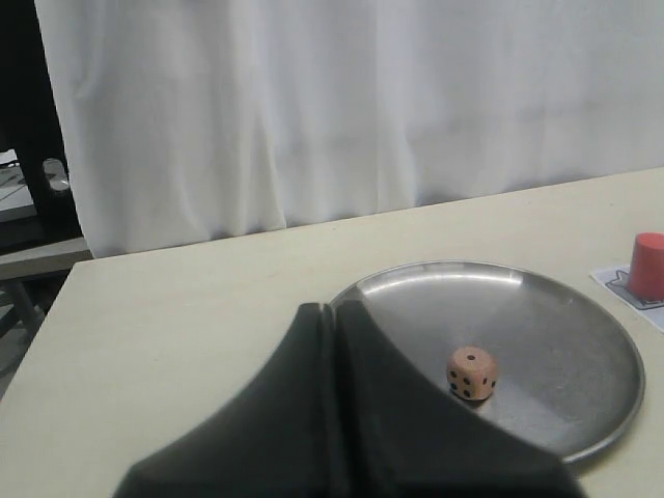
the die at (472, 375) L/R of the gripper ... right
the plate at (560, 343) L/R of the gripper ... right
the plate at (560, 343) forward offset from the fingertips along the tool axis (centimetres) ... 26.0
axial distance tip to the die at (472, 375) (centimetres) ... 20.2
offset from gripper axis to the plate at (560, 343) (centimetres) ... 18.7 right, 16.7 down
